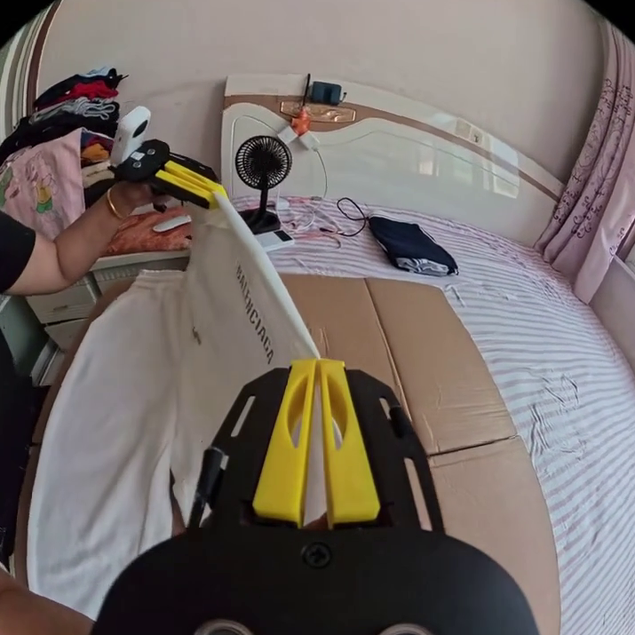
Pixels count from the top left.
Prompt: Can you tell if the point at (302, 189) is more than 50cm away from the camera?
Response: Yes

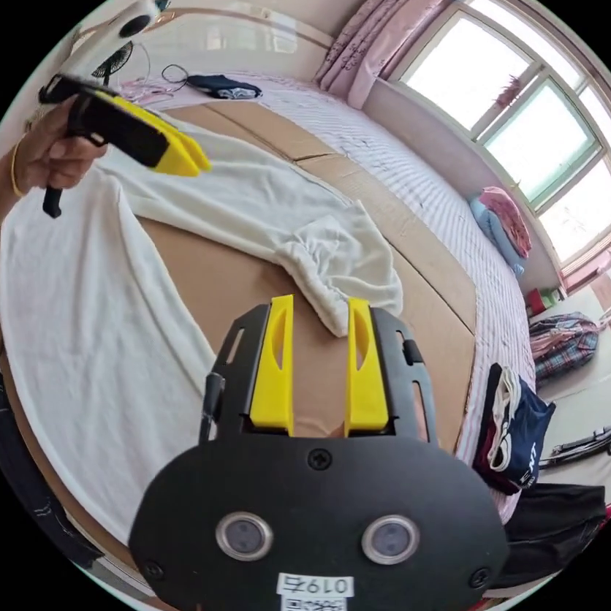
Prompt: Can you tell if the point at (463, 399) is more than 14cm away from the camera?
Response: Yes

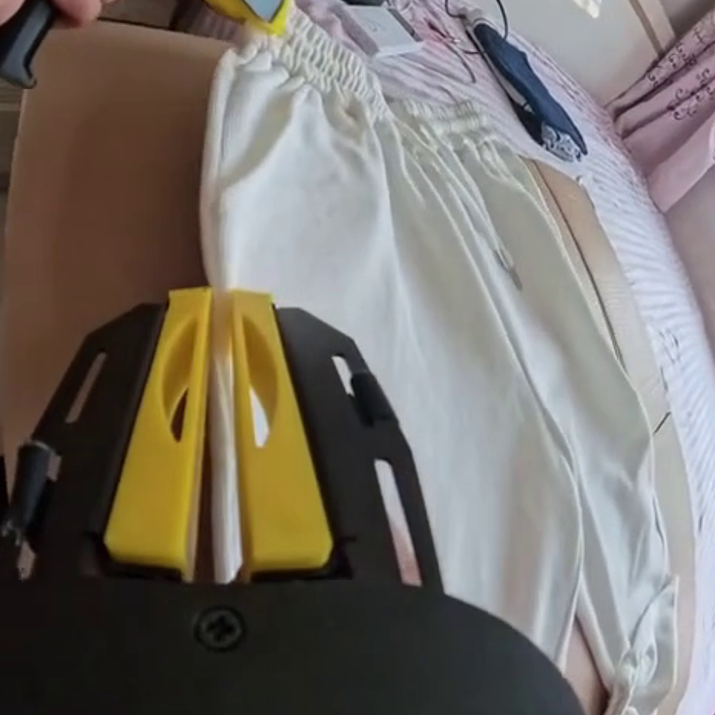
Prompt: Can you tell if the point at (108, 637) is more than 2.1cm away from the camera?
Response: Yes

